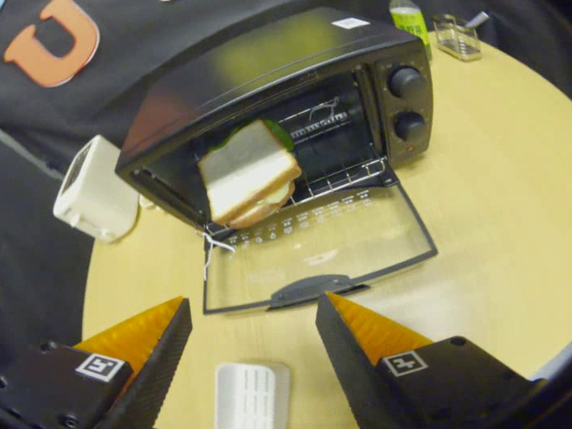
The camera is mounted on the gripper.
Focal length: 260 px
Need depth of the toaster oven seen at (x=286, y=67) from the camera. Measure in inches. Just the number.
7.1
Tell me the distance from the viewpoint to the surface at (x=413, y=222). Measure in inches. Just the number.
10.3
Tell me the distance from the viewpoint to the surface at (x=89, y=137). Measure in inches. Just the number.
23.0
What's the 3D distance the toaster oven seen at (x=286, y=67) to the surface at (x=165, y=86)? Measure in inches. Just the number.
8.0
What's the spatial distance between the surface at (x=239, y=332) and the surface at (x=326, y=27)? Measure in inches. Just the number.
15.8
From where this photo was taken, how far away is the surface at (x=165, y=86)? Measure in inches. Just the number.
11.2
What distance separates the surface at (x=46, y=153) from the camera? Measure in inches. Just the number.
22.1
